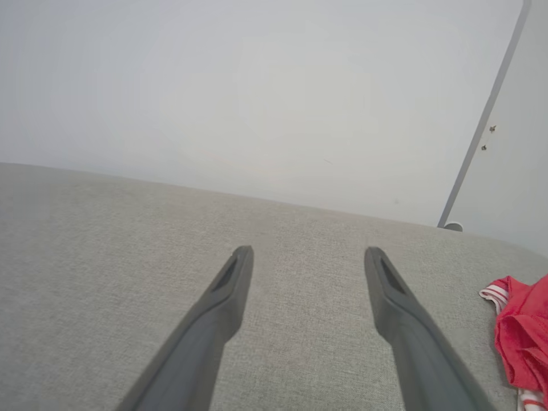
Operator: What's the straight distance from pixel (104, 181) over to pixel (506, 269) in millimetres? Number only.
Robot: 596
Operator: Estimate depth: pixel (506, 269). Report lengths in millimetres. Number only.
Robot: 308
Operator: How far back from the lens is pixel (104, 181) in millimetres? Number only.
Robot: 486
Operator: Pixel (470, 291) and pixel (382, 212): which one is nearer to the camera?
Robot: pixel (470, 291)
